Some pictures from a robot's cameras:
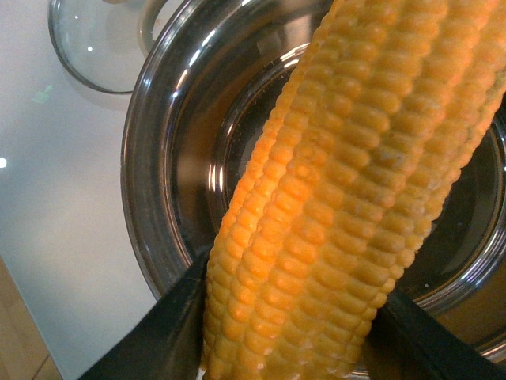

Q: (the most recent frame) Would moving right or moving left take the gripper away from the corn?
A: left
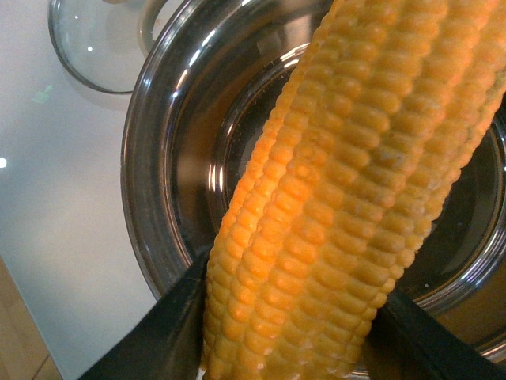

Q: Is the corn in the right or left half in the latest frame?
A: right
